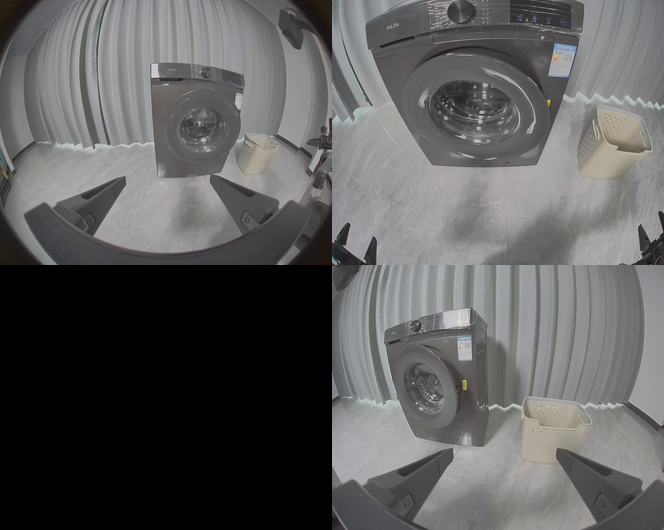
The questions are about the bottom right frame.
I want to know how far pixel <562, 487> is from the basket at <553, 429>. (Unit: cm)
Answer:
37.3
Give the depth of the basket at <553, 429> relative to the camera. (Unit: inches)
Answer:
19.7
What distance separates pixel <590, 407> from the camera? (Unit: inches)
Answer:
48.4
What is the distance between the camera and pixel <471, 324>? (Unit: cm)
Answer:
41.6
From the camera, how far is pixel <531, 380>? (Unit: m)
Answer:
1.126
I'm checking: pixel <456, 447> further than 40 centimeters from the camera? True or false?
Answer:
true
